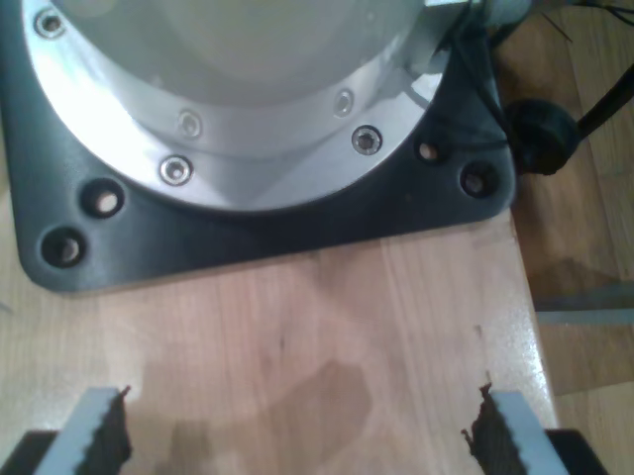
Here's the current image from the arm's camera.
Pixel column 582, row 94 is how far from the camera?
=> 1032 mm
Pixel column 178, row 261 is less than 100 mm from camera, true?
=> No
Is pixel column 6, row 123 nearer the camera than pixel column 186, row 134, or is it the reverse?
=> Pixel column 186, row 134
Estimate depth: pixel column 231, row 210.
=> 160 mm
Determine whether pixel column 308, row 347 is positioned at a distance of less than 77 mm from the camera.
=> No
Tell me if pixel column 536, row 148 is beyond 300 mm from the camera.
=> No
